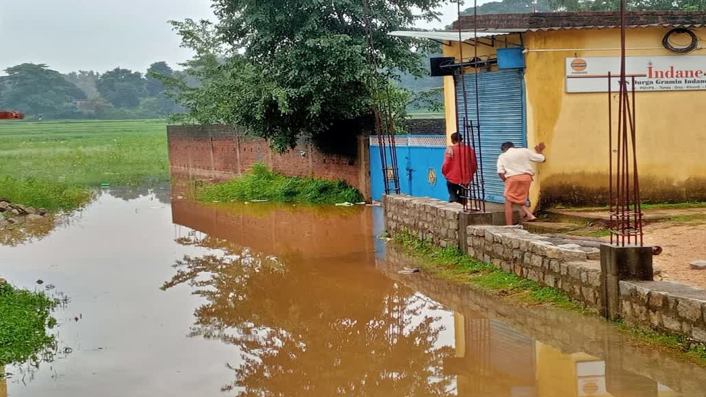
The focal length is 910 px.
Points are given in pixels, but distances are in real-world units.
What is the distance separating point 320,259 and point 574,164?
4.35 m

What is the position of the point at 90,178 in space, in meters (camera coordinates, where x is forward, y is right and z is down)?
(35.06, -10.19, -0.76)

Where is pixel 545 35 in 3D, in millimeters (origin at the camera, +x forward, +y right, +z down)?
(14300, 3032, -2569)

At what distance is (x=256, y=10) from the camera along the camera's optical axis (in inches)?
827

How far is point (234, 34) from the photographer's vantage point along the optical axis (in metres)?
22.2

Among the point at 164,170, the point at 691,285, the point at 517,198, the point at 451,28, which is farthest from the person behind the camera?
the point at 164,170

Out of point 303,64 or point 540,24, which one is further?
point 303,64

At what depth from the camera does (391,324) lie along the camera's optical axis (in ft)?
30.9

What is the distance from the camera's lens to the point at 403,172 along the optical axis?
20.3 m

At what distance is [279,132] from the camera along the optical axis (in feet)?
73.3

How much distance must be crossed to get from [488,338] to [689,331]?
6.46 ft

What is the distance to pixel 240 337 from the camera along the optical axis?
29.7 feet

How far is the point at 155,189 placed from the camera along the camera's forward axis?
3072 cm

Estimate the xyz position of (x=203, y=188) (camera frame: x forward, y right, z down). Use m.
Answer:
(28.02, -4.63, -0.31)

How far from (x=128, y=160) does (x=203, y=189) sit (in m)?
17.5

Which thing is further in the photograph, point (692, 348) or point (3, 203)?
point (3, 203)

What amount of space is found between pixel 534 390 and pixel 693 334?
1.42 m

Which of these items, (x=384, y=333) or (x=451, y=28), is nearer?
(x=384, y=333)

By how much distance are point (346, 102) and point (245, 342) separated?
13.0 m

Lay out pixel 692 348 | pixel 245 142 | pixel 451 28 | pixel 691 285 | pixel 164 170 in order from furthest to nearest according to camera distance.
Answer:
pixel 164 170 → pixel 245 142 → pixel 451 28 → pixel 691 285 → pixel 692 348

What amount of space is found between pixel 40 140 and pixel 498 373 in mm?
57767

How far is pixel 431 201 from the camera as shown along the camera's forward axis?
14485mm

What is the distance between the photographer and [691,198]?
14833mm
